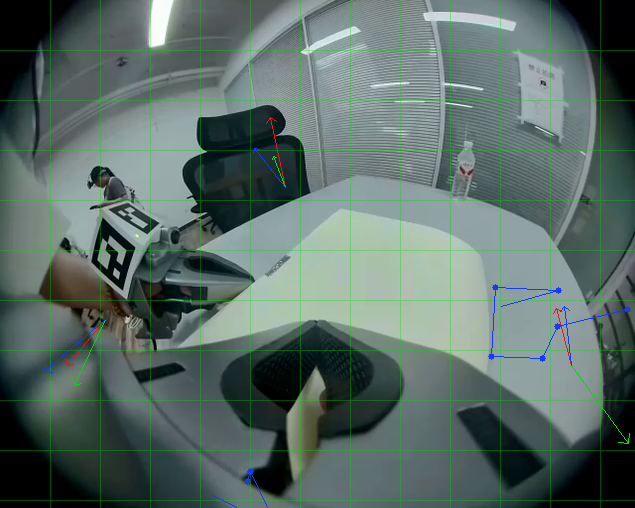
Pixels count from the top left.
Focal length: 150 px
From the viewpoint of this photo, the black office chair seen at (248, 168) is 49.2 cm away.
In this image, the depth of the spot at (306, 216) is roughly 42.4 cm.
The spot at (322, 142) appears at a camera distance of 129.9 cm.
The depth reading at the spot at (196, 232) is 247.0 cm.
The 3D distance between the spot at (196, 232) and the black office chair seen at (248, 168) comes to 291.4 cm.
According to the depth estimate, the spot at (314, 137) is 132.1 cm from the camera.
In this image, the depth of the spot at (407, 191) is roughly 53.3 cm.
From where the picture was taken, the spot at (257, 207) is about 56.4 cm away.
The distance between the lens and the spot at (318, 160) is 145.3 cm.
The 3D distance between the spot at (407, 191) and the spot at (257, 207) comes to 60.3 cm.
